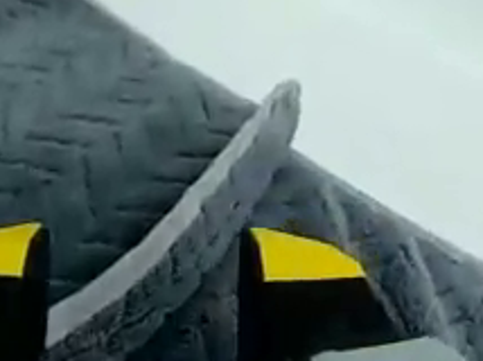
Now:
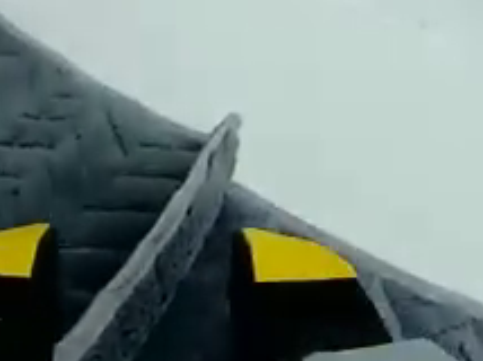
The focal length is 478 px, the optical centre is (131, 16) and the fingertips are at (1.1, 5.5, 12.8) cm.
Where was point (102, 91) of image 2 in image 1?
[188, 67]
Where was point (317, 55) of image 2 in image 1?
[358, 67]
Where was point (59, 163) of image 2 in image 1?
[155, 117]
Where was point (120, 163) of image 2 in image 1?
[204, 123]
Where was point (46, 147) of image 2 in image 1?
[143, 104]
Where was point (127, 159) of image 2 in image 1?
[209, 120]
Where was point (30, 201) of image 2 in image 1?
[128, 146]
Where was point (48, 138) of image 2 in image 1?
[145, 97]
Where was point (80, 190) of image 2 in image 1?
[173, 139]
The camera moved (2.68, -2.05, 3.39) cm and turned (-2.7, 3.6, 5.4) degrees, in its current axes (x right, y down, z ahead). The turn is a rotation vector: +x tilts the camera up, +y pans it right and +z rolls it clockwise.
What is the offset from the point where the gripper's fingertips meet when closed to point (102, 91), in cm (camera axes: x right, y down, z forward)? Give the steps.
Same point in image 1: (188, 67)
Lens distortion: small
With the camera's turn undone = (188, 67) rotated by (2.7, -3.6, -5.4) degrees = (161, 40)
Disparity in x = 161 - 102 = 59 px
Pixels from centre = 161 - 131 = 30 px
Depth = (focal length * move right - pixels from centre * move ahead) / disparity = (478 * 2.68 - 30 * 3.39) / 59 = (1281.04 - 101.7) / 59 = 1179.34 / 59 = 20.0 cm
Right of the camera = (x - centre x) * depth / focal length = (102 - 131) * 20.0 / 478 = -1.2 cm
Down from the camera = (y - centre y) * depth / focal length = (91 - 16) * 20.0 / 478 = 3.1 cm
Offset = (right, down, depth) - fingertips = (-1.2, 3.1, 20.0) - (1.1, 5.5, 12.8) = (-2.3, -2.4, 7.2) cm
Between the fingers? no
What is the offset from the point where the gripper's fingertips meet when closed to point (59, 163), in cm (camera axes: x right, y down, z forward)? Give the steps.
Same point in image 1: (155, 117)
Lens distortion: small
With the camera's turn undone = (155, 117) rotated by (2.7, -3.6, -5.4) degrees = (133, 92)
Disparity in x = 133 - 59 = 74 px
Pixels from centre = 133 - 131 = 2 px
Depth = (focal length * move right - pixels from centre * move ahead) / disparity = (478 * 2.68 - 2 * 3.39) / 74 = (1281.04 - 6.78) / 74 = 1274.26 / 74 = 17.2 cm
Right of the camera: about -2.7 cm
Down from the camera: about 5.5 cm
Offset = (right, down, depth) - fingertips = (-2.7, 5.5, 17.2) - (1.1, 5.5, 12.8) = (-3.8, 0.0, 4.4) cm
Between the fingers? no
